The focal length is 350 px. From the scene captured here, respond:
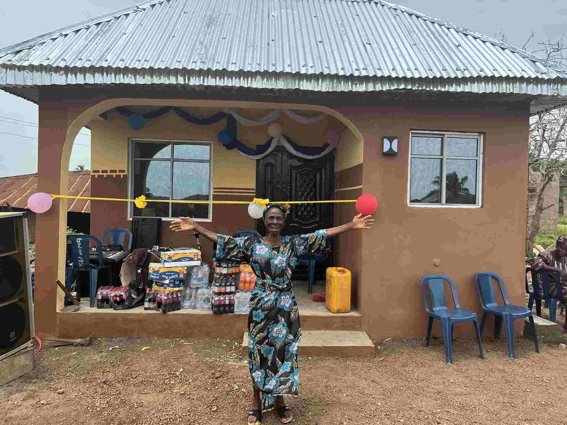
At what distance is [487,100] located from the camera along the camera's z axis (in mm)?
4742

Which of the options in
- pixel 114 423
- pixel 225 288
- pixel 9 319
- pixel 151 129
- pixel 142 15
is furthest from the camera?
pixel 151 129

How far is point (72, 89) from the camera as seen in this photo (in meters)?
4.55

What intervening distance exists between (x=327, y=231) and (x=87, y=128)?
6.15 meters

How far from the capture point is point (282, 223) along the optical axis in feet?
9.65

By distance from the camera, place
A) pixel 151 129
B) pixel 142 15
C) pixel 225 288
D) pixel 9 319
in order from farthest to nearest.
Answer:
pixel 151 129 > pixel 142 15 > pixel 225 288 > pixel 9 319

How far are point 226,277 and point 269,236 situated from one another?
2164 mm

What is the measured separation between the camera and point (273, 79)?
425 cm

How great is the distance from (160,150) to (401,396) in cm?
568

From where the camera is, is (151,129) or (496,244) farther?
(151,129)

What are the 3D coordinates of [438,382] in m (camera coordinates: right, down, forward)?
(1.65, 1.81, 3.73)

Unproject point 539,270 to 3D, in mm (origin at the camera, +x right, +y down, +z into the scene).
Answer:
(3892, 879, 5336)

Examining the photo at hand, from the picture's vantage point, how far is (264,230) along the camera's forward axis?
6.77 m

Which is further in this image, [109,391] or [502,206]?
[502,206]

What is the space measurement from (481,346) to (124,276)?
4863mm

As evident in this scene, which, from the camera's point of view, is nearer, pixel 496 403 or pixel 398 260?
pixel 496 403

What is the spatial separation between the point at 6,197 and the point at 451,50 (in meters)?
14.4

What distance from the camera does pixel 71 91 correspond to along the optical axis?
457cm

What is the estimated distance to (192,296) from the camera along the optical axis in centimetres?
494

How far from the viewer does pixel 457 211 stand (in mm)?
4863

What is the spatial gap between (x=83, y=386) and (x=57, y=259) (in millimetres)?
1804

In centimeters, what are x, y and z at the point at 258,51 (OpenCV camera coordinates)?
(-34, -219, 475)

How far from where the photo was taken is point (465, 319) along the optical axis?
4262mm
